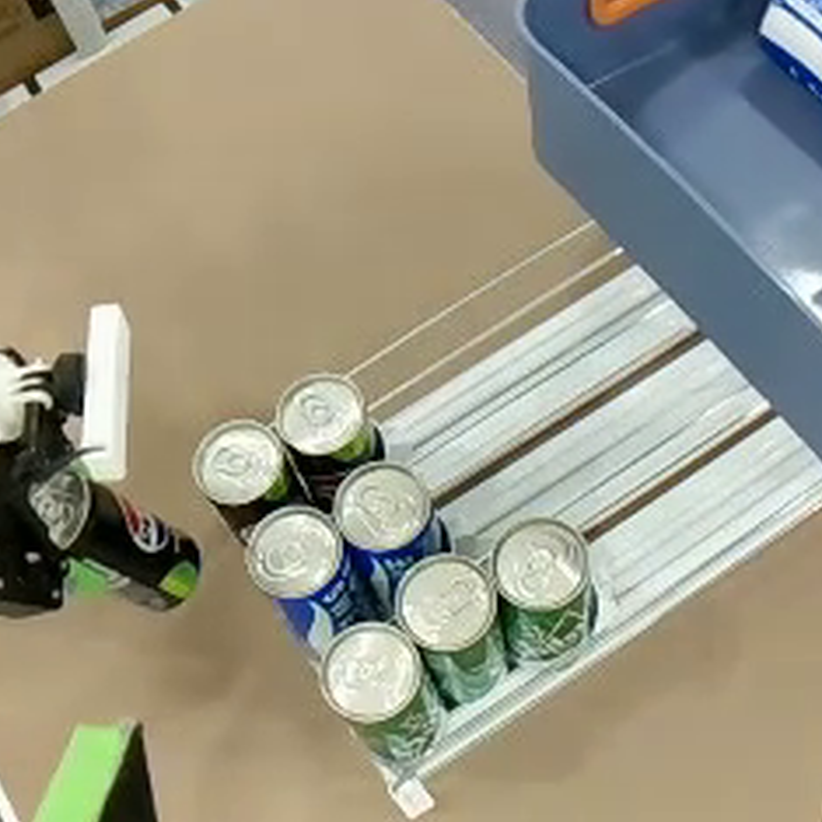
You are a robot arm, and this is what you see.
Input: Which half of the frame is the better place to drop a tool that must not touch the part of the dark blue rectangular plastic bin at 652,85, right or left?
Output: left
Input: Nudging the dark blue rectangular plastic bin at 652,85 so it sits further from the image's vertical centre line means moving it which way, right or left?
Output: right
